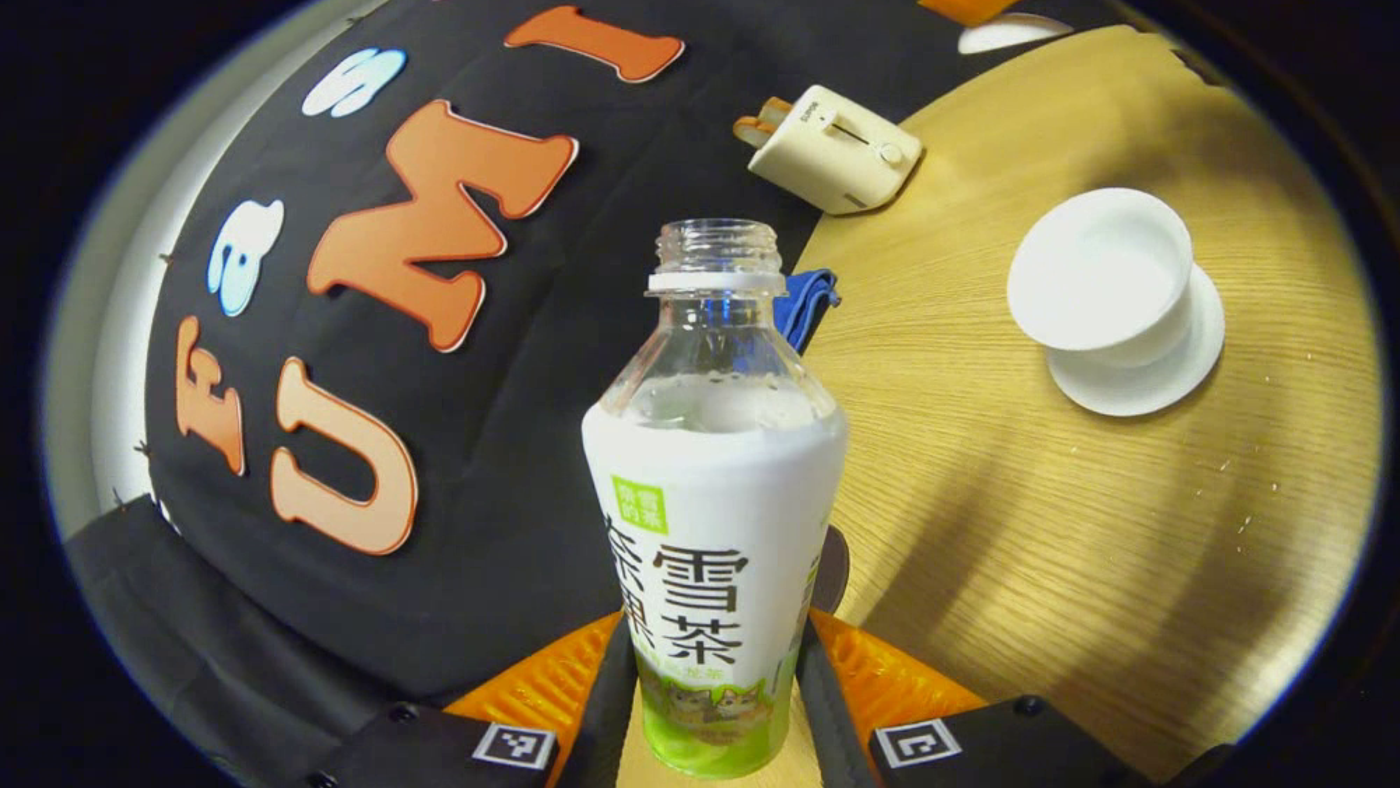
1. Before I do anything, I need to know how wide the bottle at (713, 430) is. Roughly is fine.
I'd put it at 0.05 meters.
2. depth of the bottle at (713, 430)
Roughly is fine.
Roughly 0.08 meters from the viewpoint.
